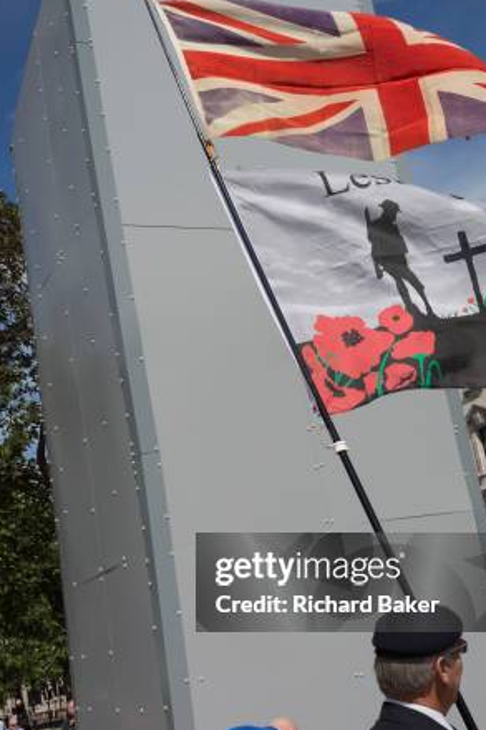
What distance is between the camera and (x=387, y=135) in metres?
4.84

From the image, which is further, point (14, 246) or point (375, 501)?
point (14, 246)

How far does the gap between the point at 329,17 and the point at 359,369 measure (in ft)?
6.56

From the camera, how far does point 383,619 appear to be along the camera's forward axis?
114 inches

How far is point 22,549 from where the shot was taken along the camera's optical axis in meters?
26.0

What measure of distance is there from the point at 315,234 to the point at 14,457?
22.9 meters

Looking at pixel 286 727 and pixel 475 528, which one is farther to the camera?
pixel 475 528

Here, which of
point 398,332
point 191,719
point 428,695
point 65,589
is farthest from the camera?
point 65,589

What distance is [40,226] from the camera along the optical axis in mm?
7478

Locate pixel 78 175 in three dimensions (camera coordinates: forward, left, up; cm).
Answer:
(644, 102, 118)

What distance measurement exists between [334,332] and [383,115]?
50.6 inches

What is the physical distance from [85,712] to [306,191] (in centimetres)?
397

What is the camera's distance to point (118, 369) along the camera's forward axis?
5865 mm

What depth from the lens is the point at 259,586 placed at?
5.50 metres

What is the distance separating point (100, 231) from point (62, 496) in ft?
6.67

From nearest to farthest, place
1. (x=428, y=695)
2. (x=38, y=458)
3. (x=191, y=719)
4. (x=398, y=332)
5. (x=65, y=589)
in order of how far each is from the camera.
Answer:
(x=428, y=695)
(x=398, y=332)
(x=191, y=719)
(x=65, y=589)
(x=38, y=458)

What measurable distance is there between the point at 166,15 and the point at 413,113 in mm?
1254

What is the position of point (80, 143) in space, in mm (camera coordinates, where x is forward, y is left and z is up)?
(6390, 1000, 1362)

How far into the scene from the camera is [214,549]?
5.47 meters

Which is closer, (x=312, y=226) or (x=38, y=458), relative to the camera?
(x=312, y=226)

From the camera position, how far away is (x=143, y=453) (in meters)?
5.59

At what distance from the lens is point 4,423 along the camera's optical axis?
26.6 m

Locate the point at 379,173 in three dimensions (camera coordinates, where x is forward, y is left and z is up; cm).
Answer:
(680, -90, 127)
